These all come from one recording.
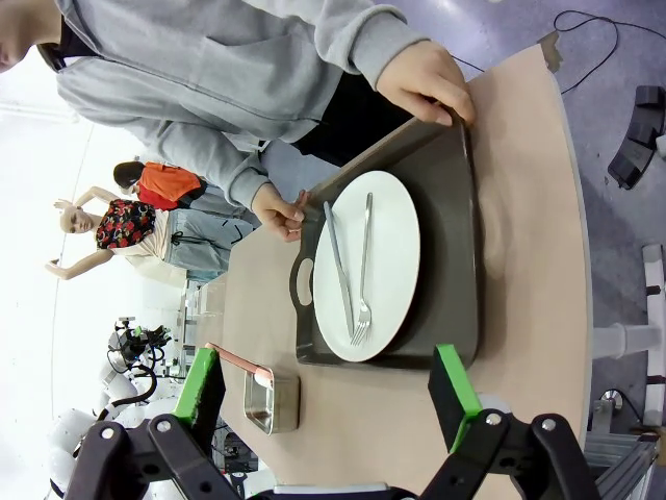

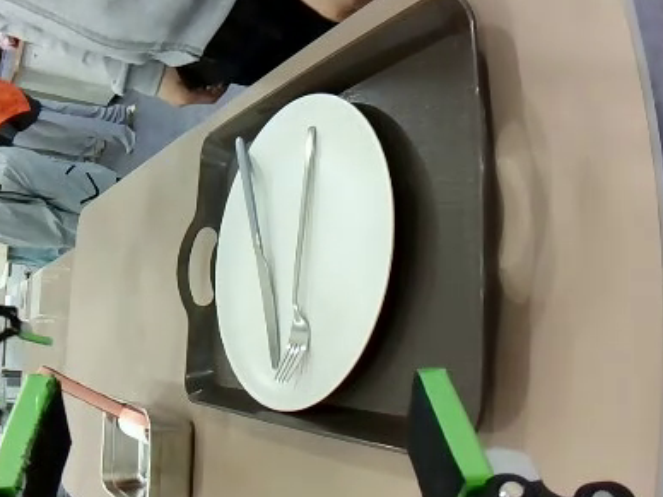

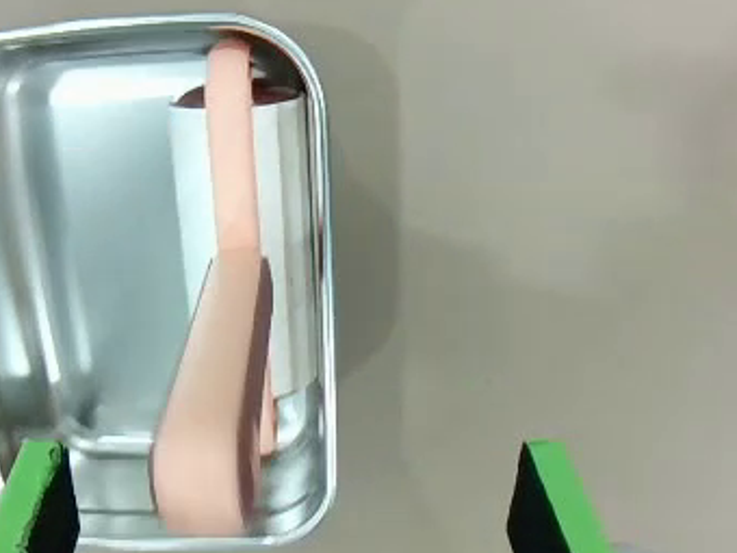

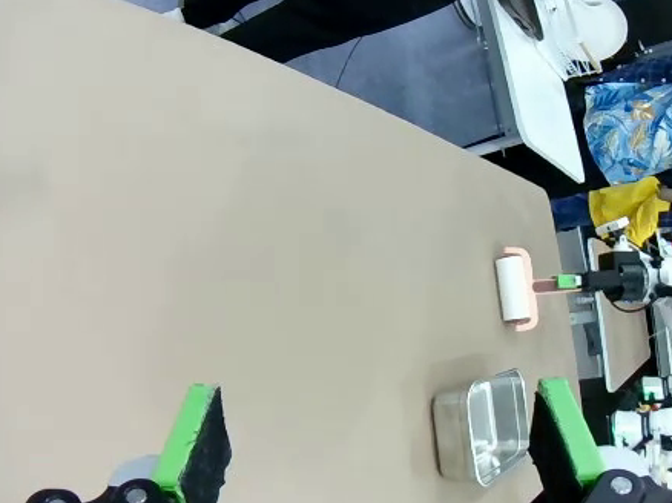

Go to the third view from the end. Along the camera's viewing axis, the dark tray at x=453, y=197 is 0.40 m out.
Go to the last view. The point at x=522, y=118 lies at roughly 1.25 m from the camera.
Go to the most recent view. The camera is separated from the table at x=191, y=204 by 0.43 m.
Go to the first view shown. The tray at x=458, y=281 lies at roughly 0.38 m from the camera.
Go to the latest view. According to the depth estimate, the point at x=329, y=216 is 0.56 m from the camera.
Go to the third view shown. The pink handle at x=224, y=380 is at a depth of 0.15 m.
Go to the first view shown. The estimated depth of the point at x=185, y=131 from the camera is 0.65 m.
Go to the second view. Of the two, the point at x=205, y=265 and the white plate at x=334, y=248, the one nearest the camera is the white plate at x=334, y=248.
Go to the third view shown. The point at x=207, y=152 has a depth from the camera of 0.23 m.
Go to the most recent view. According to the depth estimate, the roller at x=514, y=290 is 0.85 m from the camera.
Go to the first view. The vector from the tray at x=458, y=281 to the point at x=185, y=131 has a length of 0.56 m.
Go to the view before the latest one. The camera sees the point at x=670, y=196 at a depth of 0.30 m.
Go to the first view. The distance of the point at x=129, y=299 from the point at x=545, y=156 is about 4.29 m.
